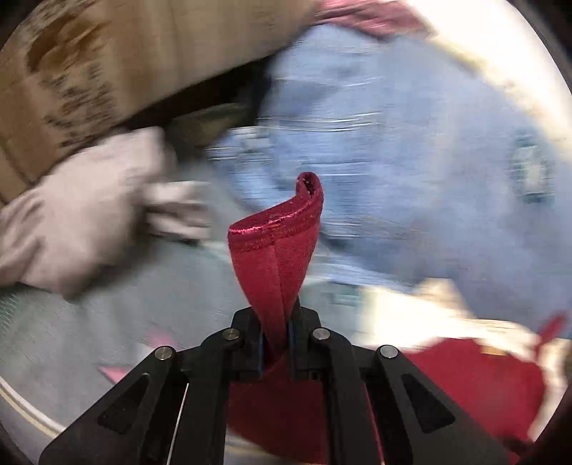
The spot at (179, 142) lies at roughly 24 centimeters from the camera.
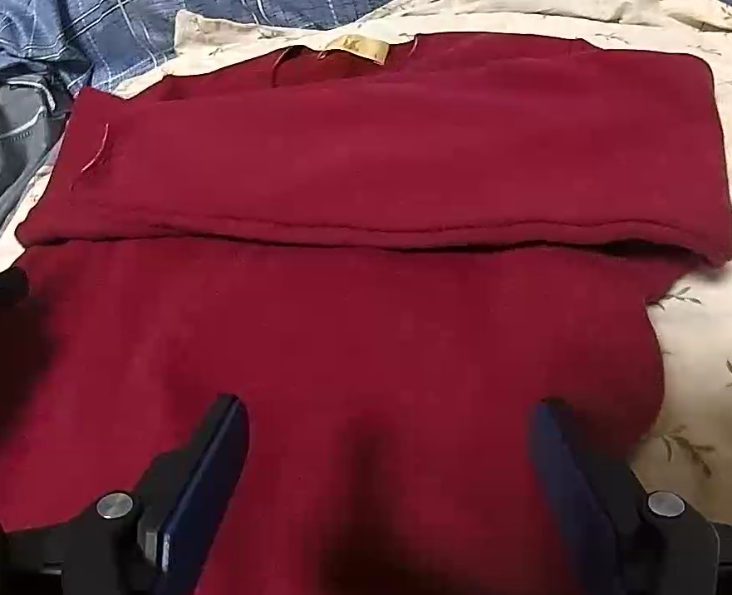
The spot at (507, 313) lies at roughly 17 centimeters from the camera.
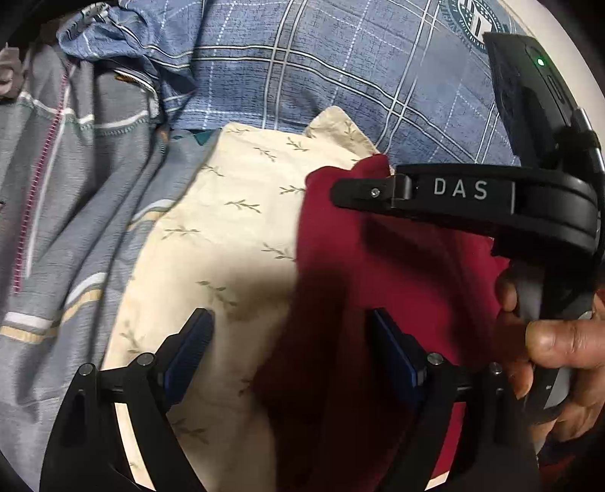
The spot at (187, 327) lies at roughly 9 centimeters from the camera.
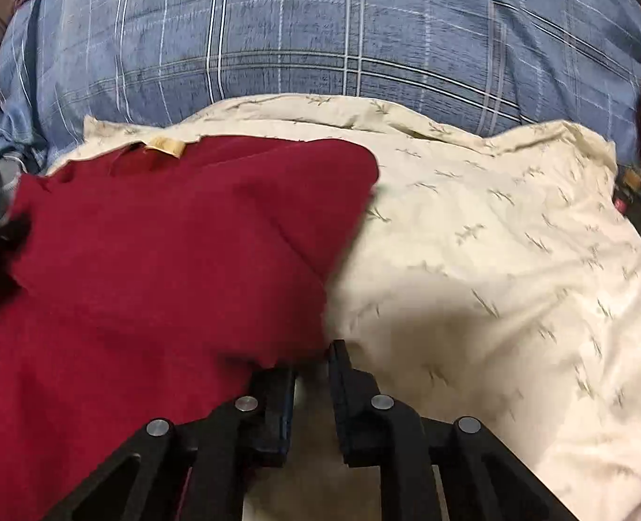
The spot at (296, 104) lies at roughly 28 centimeters from the camera.
